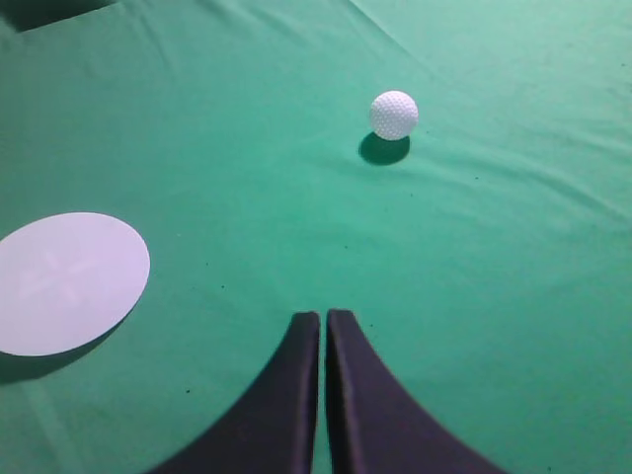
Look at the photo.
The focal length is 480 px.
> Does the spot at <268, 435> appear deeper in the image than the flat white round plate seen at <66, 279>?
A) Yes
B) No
B
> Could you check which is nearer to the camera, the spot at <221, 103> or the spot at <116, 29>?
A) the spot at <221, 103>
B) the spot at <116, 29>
A
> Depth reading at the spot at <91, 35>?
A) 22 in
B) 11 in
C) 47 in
A
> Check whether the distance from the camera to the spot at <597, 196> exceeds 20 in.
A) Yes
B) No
B
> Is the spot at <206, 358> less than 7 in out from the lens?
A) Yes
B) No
B
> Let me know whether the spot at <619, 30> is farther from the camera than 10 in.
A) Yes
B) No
A
